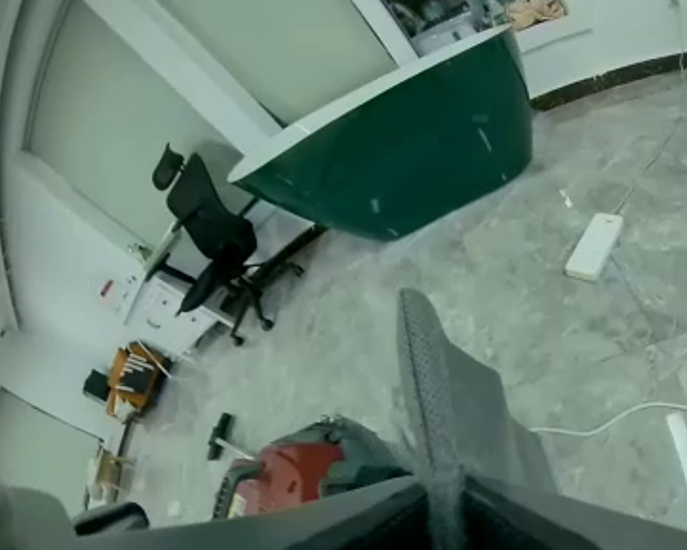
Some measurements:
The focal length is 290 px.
How far is it from the bag at pixel (438, 398) over to the surface at (539, 419)?
A. 549 mm B. 315 mm
A
Identify whichever of the surface at (240, 177) and the bag at pixel (438, 398) lies farther from the camera.
A. the surface at (240, 177) B. the bag at pixel (438, 398)
A
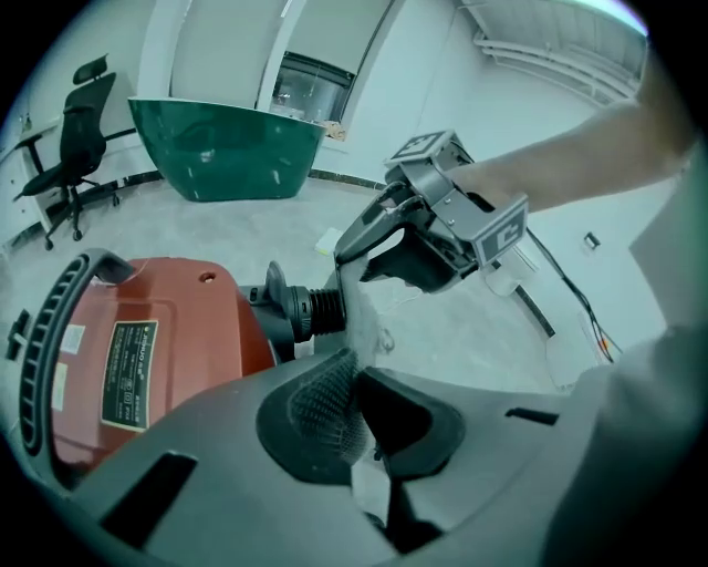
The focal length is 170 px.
How far is it from the vacuum cleaner at pixel (204, 322) over to the surface at (235, 166)?
A. 1582 mm B. 1078 mm
B
Identify whichever of the surface at (320, 279) and the vacuum cleaner at pixel (204, 322) lies farther from the camera.
A. the surface at (320, 279) B. the vacuum cleaner at pixel (204, 322)
A
